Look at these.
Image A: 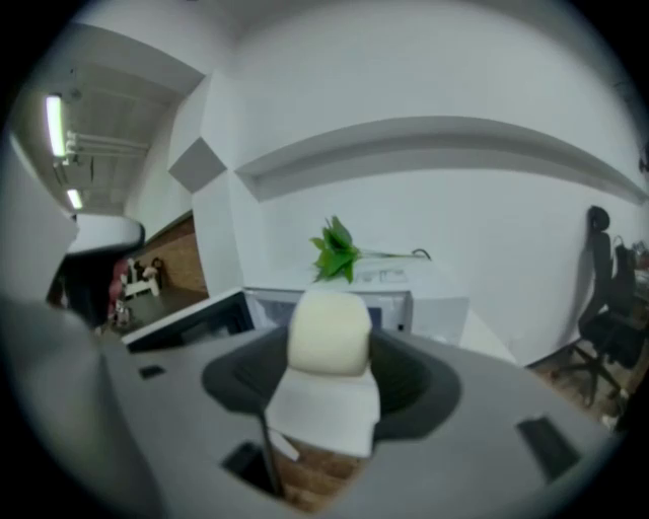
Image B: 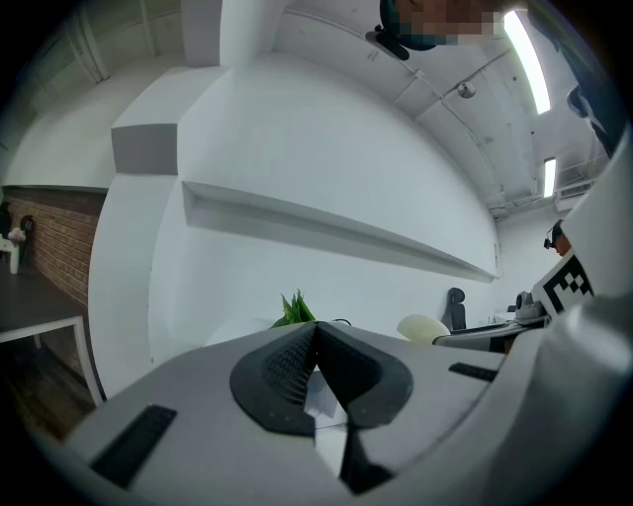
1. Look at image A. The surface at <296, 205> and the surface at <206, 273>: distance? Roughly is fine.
Roughly 71 centimeters
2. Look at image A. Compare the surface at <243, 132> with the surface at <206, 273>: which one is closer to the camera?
The surface at <243, 132>
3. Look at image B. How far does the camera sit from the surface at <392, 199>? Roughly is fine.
Roughly 84 centimeters
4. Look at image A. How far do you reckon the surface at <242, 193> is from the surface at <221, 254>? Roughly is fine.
Roughly 35 centimeters
